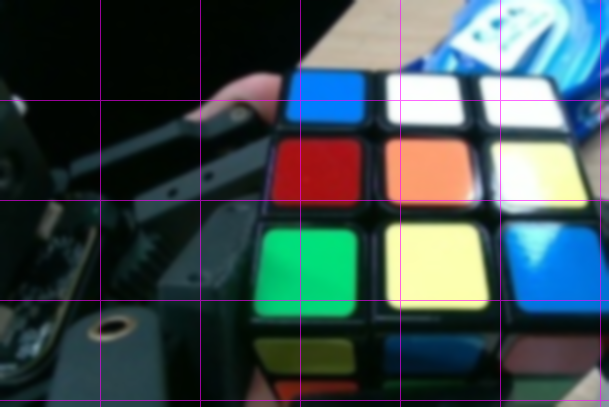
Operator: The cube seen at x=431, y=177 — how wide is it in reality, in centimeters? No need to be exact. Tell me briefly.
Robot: That'd be about 5 cm.
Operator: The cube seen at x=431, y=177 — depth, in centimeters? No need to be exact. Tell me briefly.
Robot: 8 cm, roughly.
